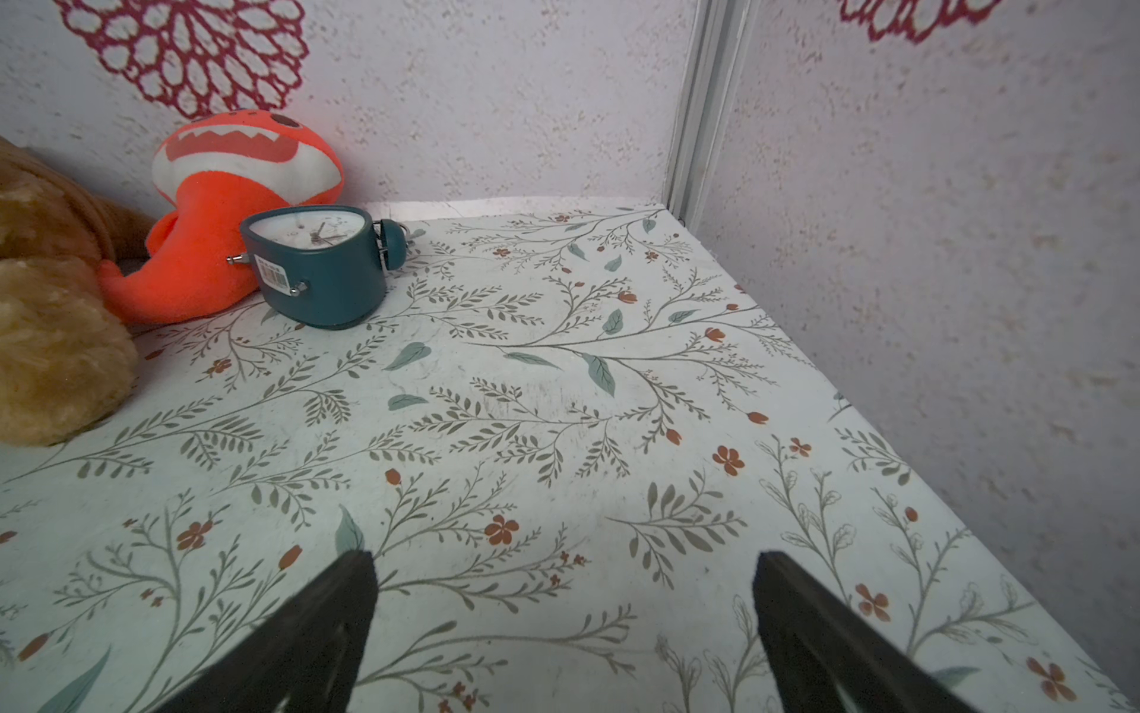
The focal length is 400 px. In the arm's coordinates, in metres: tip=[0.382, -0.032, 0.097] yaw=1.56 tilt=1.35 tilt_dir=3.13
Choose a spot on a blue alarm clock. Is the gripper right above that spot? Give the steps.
Blue alarm clock: at (314, 256)
Where the gripper would land: (563, 687)
Gap right in the image ≈ -0.167 m
Gap up in the image ≈ 0.196 m
Image right, in the arm's axes = (cos(yaw), sin(yaw)) = (cos(1.56), sin(1.56)) = (0.011, 1.000)
Image up, in the arm's axes = (-sin(yaw), cos(yaw)) = (-1.000, 0.011)
Move = gap right × image right + gap up × image up = -0.167 × (0.011, 1.000) + 0.196 × (-1.000, 0.011) = (-0.198, -0.165) m
New position = tip + move = (0.382, -0.032) + (-0.198, -0.165) = (0.184, -0.197) m
Length of the move = √((-0.198)² + (-0.165)²) = 0.258 m
Lined up (within 0.02 m)? 0.258 ≥ 0.02, so no
